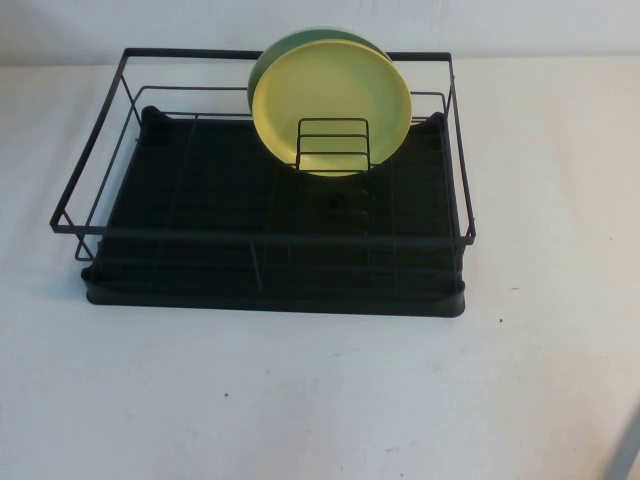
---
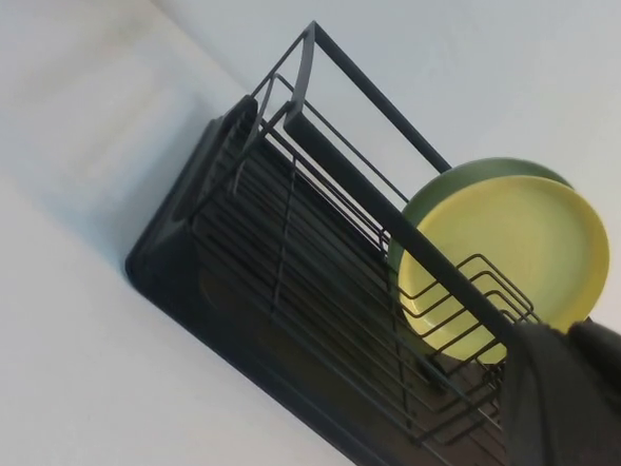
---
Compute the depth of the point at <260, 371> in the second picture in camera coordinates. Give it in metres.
Depth: 0.355 m.
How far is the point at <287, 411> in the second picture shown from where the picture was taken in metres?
Its depth is about 0.361 m.
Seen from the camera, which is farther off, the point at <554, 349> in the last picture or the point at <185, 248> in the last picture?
The point at <185, 248> in the last picture is deeper.
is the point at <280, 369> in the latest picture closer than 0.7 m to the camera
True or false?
True
